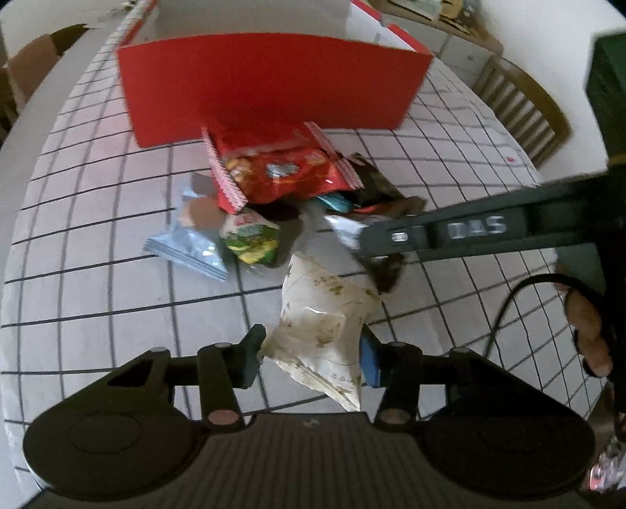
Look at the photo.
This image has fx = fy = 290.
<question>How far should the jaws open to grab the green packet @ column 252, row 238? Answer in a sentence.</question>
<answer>From the image, the width of the green packet @ column 252, row 238 is estimated at 39 mm.</answer>
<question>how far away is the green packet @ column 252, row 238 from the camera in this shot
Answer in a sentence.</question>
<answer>The green packet @ column 252, row 238 lies at roughly 177 mm from the camera.</answer>
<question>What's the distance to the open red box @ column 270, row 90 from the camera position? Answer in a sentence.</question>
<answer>From the viewpoint of this photo, the open red box @ column 270, row 90 is 215 mm away.</answer>
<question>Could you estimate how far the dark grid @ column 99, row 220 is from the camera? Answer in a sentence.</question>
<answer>The estimated depth of the dark grid @ column 99, row 220 from the camera is 190 mm.</answer>
